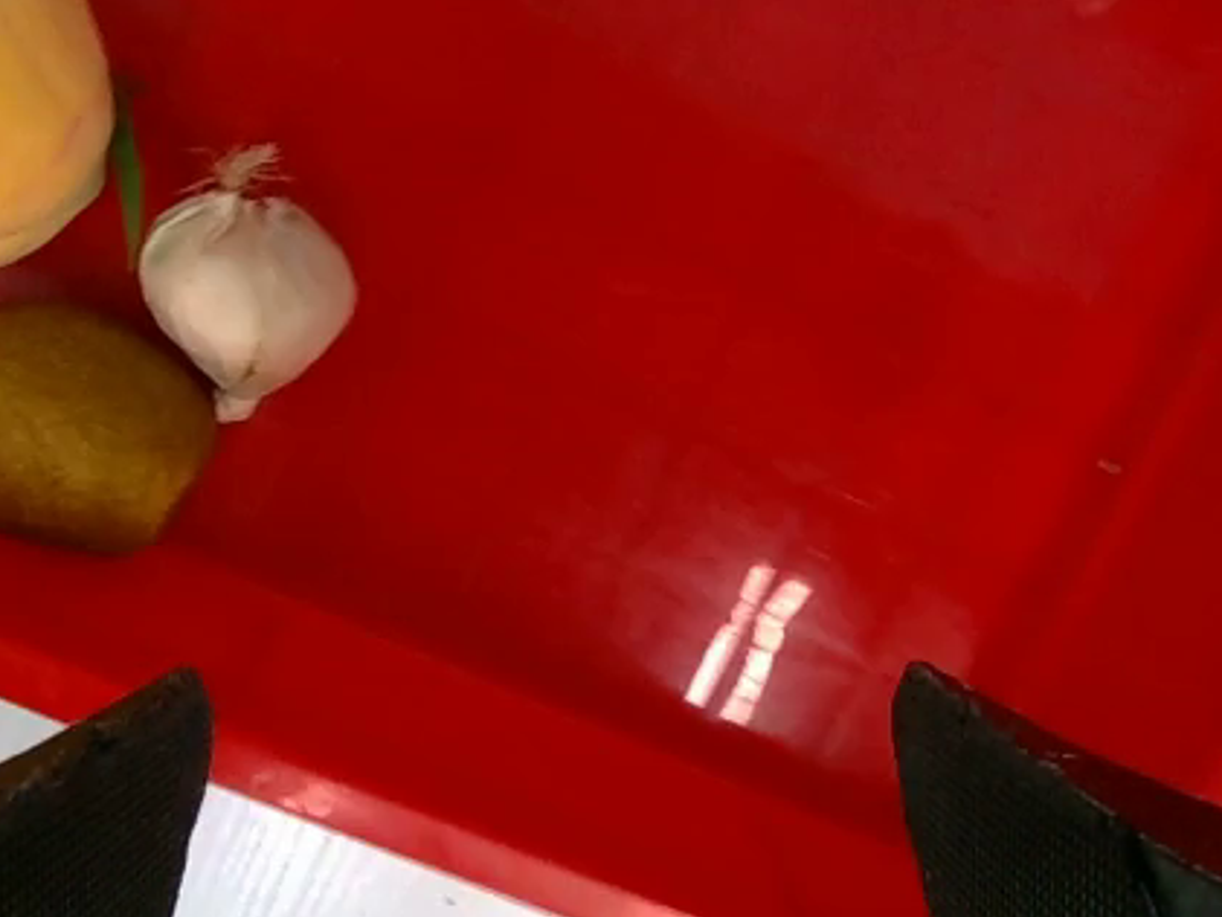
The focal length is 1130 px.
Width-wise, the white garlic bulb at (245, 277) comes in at 4.4 centimetres.
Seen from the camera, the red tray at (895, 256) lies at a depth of 29.6 centimetres.
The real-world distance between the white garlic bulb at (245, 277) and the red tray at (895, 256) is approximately 16.6 centimetres.
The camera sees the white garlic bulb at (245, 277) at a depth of 25.2 centimetres.
